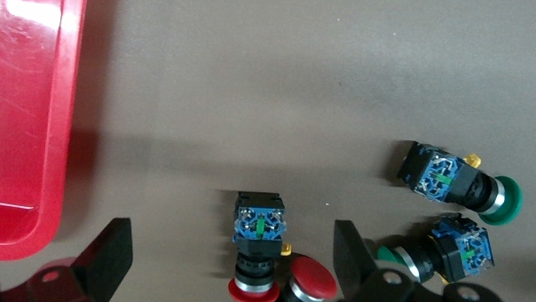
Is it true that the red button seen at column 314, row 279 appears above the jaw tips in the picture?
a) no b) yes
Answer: a
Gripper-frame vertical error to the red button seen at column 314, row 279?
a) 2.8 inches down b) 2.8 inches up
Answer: a
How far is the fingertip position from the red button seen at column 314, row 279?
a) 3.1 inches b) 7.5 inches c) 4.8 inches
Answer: c
